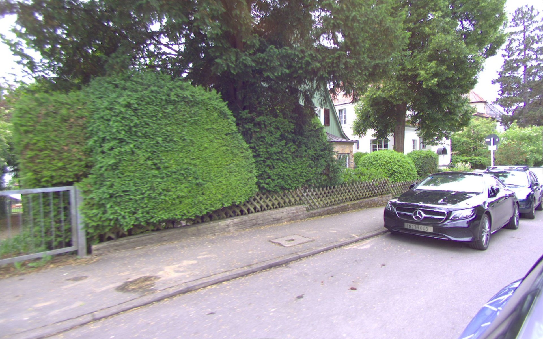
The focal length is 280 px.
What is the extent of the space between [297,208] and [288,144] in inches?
68.6

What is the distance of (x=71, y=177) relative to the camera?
451cm

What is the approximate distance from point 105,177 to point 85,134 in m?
0.78

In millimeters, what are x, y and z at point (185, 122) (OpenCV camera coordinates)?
(-1533, -781, 5236)

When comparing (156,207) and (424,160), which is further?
(424,160)

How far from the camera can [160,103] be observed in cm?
492

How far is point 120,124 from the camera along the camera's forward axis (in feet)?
14.9

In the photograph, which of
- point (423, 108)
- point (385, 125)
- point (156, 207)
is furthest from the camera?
point (385, 125)

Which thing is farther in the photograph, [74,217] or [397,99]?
[397,99]

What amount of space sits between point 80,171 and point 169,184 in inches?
55.4

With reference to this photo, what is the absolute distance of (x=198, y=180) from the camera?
5371 millimetres

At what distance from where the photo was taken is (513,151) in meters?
24.2

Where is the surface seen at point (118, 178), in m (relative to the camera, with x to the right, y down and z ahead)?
(-2.44, 0.19, 4.59)

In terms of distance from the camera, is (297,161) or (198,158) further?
(297,161)

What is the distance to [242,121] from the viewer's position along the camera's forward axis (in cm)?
689

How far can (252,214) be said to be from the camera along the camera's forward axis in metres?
12.4

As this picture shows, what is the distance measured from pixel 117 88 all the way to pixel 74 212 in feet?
6.87

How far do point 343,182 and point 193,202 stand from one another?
686cm

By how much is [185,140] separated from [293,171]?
10.1 ft

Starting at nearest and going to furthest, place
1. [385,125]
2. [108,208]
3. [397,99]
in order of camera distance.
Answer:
[108,208], [397,99], [385,125]

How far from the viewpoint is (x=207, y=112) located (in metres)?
5.48

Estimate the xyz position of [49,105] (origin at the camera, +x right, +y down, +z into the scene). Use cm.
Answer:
(-336, -90, 432)

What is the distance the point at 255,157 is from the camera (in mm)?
6661
